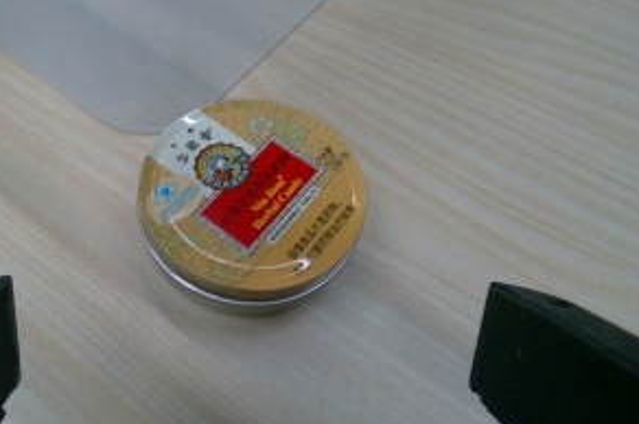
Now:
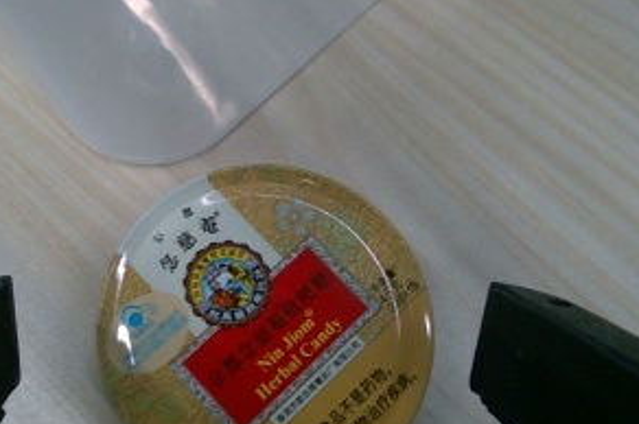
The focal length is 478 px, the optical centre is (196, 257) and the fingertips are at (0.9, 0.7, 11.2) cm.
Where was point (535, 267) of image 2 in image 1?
[431, 167]
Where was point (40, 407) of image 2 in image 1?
[90, 290]
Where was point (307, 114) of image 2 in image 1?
[259, 94]
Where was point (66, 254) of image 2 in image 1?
[101, 192]
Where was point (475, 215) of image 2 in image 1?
[384, 141]
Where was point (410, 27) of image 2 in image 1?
[317, 43]
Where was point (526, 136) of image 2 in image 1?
[405, 94]
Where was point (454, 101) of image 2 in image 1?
[354, 79]
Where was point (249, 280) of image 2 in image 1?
[237, 163]
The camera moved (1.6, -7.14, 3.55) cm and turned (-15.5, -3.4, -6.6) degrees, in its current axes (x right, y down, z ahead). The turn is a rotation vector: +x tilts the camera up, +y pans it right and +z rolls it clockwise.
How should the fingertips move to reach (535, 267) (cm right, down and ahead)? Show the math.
In image 1: (431, 167)
Lens distortion: small
Corrected for the turn = (431, 167) rotated by (15.5, 3.4, 6.6) degrees = (508, 51)
Disparity in y = 51 - 267 = -216 px
Pixels from centre = 51 - 257 = -206 px
Depth = (focal length × move down - pixels from centre × move ahead) / disparity = (478 × (-7.14) - (-206) × 3.55) / (-216) = (-3412.92 - (-731.3)) / (-216) = -2681.62 / (-216) = 12.4 cm
Right of the camera = (x - centre x) × depth / focal length = (535 - 196) × 12.4 / 478 = 8.8 cm
Down from the camera = (y - centre y) × depth / focal length = (267 - 257) × 12.4 / 478 = 0.3 cm
Offset = (right, down, depth) - fingertips = (8.8, 0.3, 12.4) - (0.9, 0.7, 11.2) = (7.9, -0.4, 1.2) cm
Is that point where the fingertips would close? no
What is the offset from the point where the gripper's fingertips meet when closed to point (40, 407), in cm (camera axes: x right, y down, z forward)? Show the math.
In image 1: (90, 290)
Lens distortion: small
Corrected for the turn = (90, 290) rotated by (15.5, 3.4, 6.6) degrees = (122, 149)
Disparity in y = 149 - 407 = -258 px
Pixels from centre = 149 - 257 = -108 px
Depth = (focal length × move down - pixels from centre × move ahead) / disparity = (478 × (-7.14) - (-108) × 3.55) / (-258) = (-3412.92 - (-383.4)) / (-258) = -3029.52 / (-258) = 11.7 cm
Right of the camera = (x - centre x) × depth / focal length = (40 - 196) × 11.7 / 478 = -3.8 cm
Down from the camera = (y - centre y) × depth / focal length = (407 - 257) × 11.7 / 478 = 3.7 cm
Offset = (right, down, depth) - fingertips = (-3.8, 3.7, 11.7) - (0.9, 0.7, 11.2) = (-4.7, 3.0, 0.5) cm
Is that point where the fingertips would close? no
